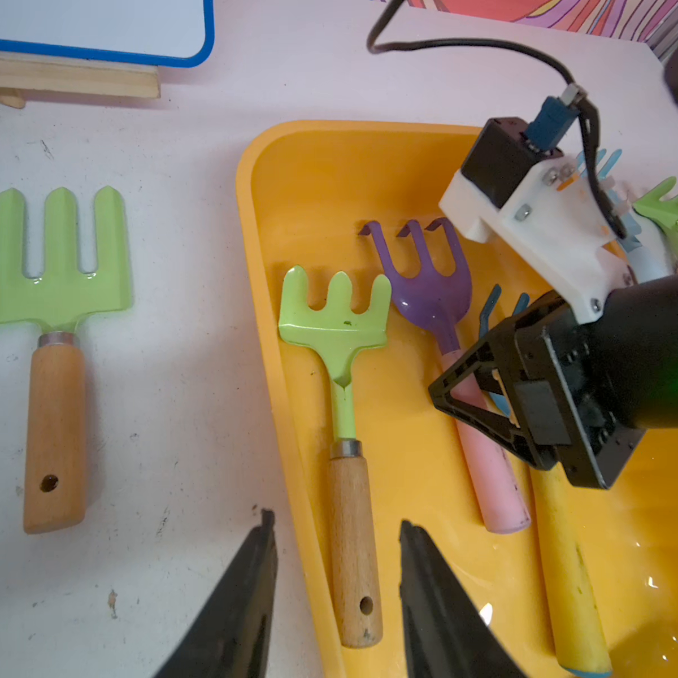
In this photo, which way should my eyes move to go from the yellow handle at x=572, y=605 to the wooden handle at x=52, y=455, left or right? Left.
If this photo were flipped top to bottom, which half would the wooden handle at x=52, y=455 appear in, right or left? Left.
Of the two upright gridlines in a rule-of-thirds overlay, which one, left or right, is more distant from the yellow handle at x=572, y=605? Left.
